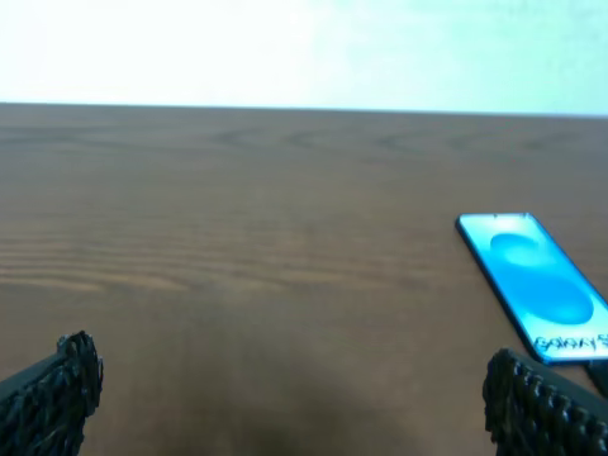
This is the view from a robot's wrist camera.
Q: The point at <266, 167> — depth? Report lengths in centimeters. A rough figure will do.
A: about 45 cm
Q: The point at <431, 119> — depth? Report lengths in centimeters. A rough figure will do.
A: about 59 cm
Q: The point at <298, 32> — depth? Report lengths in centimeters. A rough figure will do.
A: about 53 cm
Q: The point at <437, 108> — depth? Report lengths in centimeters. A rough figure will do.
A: about 60 cm
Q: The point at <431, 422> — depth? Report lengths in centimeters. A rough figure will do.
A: about 23 cm
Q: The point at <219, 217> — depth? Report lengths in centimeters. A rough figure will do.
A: about 37 cm
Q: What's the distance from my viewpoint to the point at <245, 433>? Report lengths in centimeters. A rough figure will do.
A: about 22 cm
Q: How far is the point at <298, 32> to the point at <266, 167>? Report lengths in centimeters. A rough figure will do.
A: about 20 cm
